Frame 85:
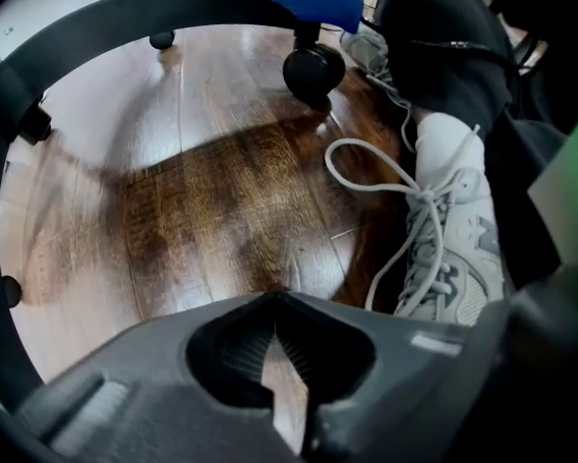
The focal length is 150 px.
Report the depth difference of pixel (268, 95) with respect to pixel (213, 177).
25 millimetres
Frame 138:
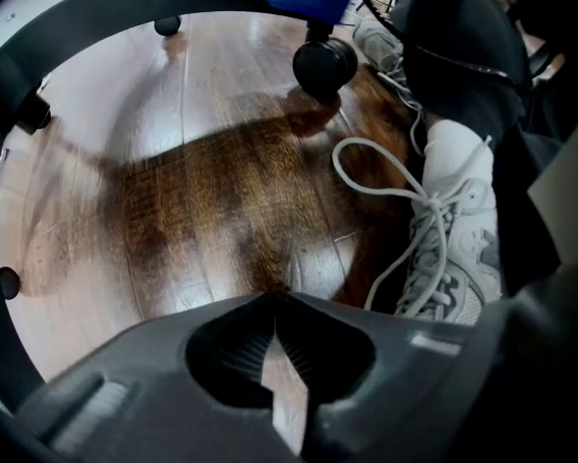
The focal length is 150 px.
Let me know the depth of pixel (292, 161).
123 millimetres
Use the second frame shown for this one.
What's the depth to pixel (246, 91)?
123 millimetres
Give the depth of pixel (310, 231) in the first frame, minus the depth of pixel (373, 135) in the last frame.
-24 millimetres
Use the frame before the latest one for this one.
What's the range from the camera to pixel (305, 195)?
126 millimetres
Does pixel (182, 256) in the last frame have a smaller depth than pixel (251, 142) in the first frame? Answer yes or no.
Yes
